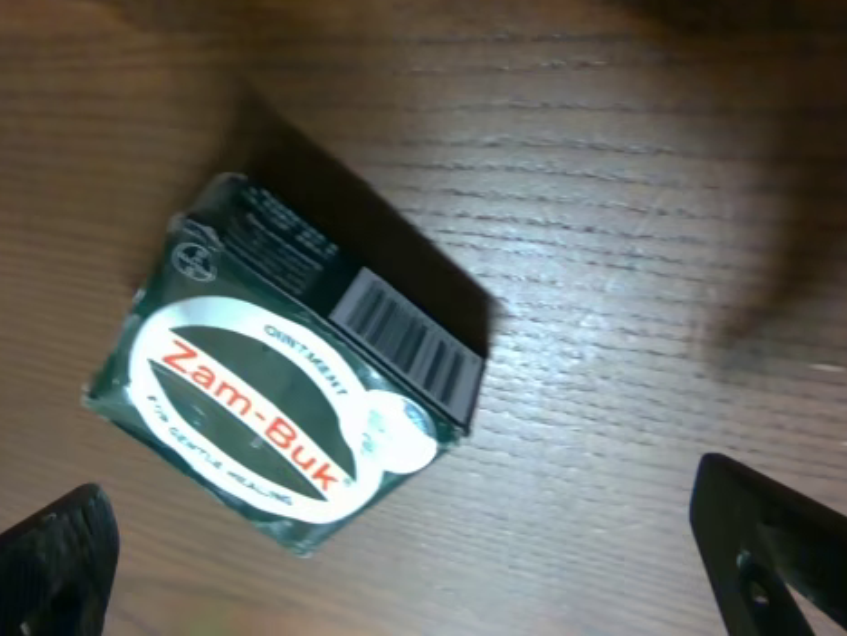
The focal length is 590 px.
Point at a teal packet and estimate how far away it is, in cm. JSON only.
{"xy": [286, 379], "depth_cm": 10.9}
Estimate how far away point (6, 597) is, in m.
0.069
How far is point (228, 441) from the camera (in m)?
0.125
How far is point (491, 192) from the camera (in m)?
0.103
